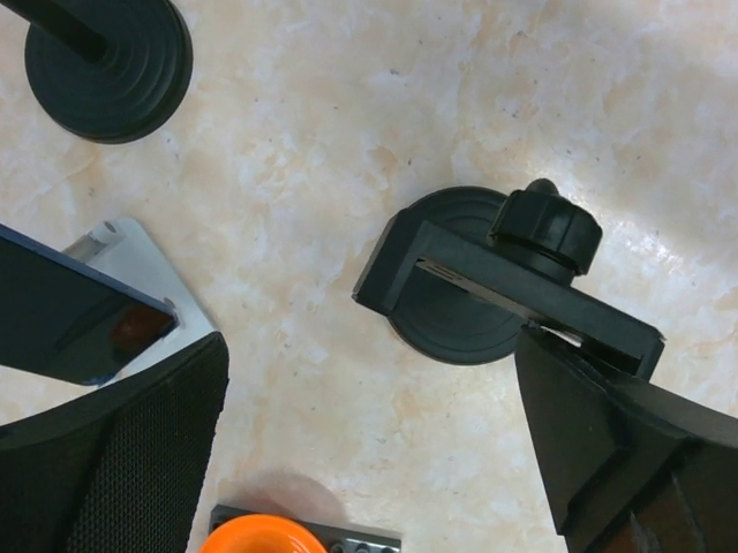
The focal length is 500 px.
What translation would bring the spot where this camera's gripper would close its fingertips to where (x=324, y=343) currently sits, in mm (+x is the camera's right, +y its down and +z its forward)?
(-32, 25, 182)

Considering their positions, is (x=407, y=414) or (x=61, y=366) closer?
(x=61, y=366)

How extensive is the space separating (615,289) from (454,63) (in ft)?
0.581

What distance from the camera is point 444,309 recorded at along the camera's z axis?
311 mm

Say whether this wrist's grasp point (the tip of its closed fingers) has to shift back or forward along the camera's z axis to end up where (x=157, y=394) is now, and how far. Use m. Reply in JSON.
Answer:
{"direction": "back", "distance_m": 0.051}

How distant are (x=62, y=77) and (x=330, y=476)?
1.044 ft

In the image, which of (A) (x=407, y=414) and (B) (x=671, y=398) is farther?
(A) (x=407, y=414)

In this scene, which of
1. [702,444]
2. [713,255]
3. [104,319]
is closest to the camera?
[702,444]

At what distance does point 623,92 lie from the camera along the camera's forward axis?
309 millimetres

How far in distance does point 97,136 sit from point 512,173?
0.277 metres

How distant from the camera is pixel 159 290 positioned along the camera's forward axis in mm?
339

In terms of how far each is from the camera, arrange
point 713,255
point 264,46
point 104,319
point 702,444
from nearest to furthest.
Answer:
point 702,444, point 104,319, point 713,255, point 264,46

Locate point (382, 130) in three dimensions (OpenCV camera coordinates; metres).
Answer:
(0.009, -0.095, 0.326)

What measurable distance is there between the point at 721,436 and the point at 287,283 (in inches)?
11.13

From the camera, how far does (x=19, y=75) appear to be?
353 mm

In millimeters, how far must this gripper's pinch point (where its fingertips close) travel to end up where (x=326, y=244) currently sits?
188

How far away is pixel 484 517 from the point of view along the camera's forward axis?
1.053 feet

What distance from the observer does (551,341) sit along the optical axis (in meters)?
0.133

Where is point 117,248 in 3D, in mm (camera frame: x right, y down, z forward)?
(-170, -19, 338)

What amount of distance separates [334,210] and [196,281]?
10.6cm

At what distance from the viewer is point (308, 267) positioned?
0.332m

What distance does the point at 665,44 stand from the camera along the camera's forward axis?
12.04 inches

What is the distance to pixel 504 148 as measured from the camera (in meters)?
0.317

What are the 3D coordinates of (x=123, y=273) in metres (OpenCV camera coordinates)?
(-0.166, -0.002, 0.340)

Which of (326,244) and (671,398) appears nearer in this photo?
(671,398)

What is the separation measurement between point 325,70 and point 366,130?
0.049 metres

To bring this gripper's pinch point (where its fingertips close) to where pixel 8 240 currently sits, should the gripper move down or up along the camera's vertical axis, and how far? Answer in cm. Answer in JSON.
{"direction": "up", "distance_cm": 3.5}
